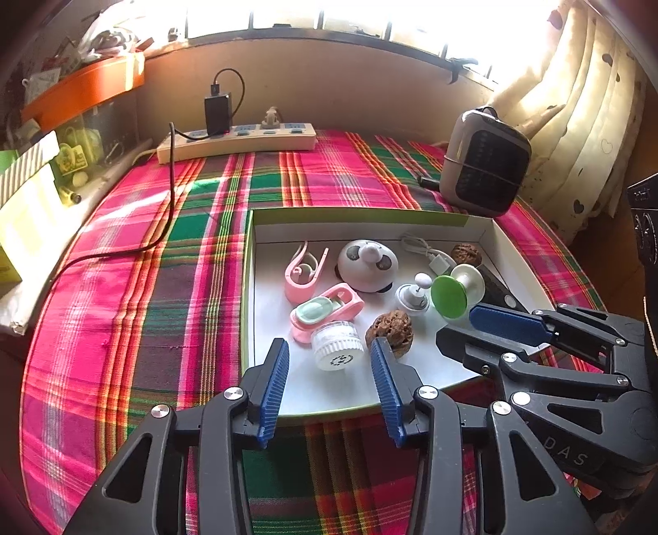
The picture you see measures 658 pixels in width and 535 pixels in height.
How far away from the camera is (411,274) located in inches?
7.93

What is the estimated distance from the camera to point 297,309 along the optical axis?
0.142 meters

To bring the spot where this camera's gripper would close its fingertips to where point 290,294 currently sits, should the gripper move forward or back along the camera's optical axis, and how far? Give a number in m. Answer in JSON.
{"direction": "forward", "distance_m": 0.036}

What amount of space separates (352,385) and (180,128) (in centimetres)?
57.2

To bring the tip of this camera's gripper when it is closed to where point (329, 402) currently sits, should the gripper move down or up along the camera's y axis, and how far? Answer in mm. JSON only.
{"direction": "down", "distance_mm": 34}

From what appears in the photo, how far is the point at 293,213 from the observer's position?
0.188m

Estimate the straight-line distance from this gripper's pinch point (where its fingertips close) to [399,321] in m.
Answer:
0.042

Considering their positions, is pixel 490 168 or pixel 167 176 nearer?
pixel 490 168

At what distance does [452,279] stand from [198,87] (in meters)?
0.554

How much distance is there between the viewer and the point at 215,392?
126mm

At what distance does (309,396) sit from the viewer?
0.433ft

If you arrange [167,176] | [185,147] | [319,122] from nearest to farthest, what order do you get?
[167,176], [185,147], [319,122]

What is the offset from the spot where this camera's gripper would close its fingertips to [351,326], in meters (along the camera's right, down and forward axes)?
(0.013, -0.009, 0.006)

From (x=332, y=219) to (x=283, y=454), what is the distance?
0.552 feet

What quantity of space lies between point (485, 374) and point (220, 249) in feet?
0.670

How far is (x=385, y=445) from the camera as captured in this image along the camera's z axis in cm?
11.8

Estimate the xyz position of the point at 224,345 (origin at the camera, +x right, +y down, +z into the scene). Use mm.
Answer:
(-66, 41, 146)

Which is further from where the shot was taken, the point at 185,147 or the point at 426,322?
the point at 185,147

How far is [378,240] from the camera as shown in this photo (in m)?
0.222

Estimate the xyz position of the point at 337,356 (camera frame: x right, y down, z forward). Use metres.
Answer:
(0.005, 0.040, 0.128)

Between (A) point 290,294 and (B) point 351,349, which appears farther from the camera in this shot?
(A) point 290,294

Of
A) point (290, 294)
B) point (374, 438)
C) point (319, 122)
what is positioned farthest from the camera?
point (319, 122)

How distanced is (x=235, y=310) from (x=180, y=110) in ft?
1.620

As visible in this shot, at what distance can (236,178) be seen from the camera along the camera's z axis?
276 millimetres

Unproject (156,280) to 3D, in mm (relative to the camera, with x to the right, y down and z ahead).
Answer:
(-137, 1, 168)

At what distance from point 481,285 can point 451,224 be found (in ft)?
0.268

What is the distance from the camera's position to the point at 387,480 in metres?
0.104
